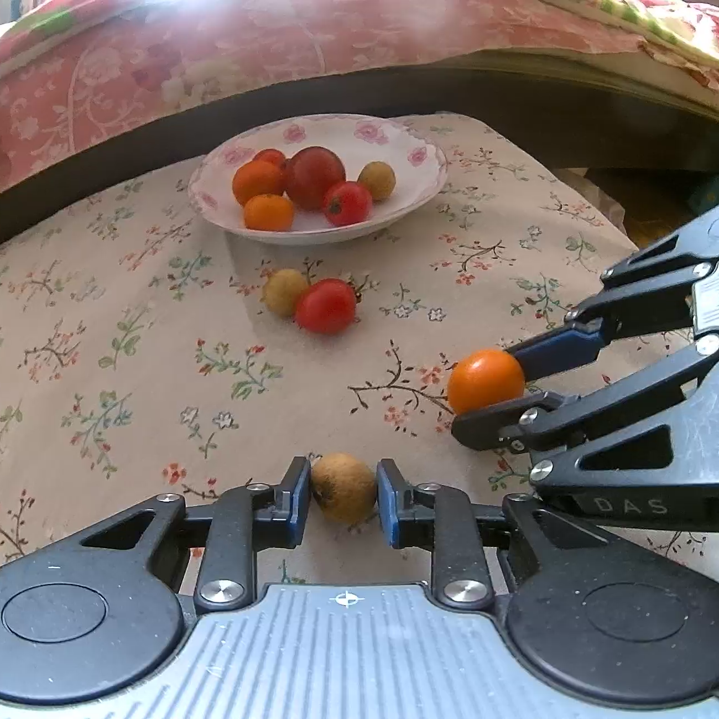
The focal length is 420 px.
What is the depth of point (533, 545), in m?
0.068
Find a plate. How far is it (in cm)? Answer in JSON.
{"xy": [420, 150], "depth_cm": 27.8}
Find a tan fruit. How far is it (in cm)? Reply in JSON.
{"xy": [284, 292], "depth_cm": 20.9}
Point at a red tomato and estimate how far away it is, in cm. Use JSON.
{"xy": [327, 306], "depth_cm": 20.0}
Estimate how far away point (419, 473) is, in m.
0.171
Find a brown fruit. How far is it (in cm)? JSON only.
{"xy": [343, 494], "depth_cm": 13.9}
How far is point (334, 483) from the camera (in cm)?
14.0
